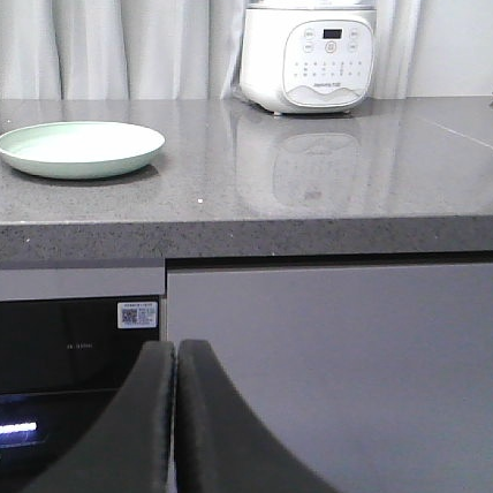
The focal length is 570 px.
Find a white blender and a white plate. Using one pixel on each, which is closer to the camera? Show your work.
White blender: at (309, 33), depth ≈ 88.0 cm
White plate: at (63, 149), depth ≈ 71.2 cm
Comparison: 71.2 < 88.0
Closer to the camera: white plate
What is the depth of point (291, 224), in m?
0.532
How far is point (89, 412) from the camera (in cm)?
61.7
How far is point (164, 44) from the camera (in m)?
1.082
